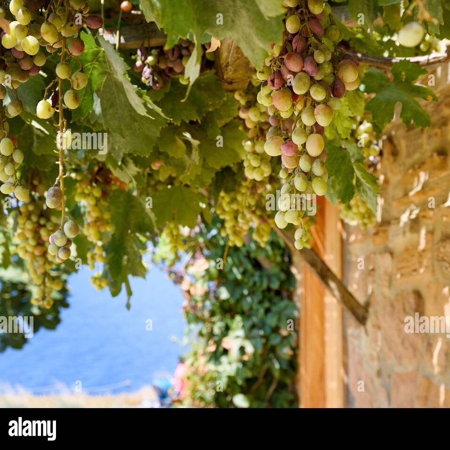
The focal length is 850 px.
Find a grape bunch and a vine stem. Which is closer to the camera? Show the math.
Grape bunch: at (38, 250), depth ≈ 142.1 cm
Vine stem: at (62, 136), depth ≈ 96.8 cm
Depths: 96.8 < 142.1
Closer to the camera: vine stem
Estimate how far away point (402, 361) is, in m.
1.737
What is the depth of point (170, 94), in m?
1.247
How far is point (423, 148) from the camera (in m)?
1.650
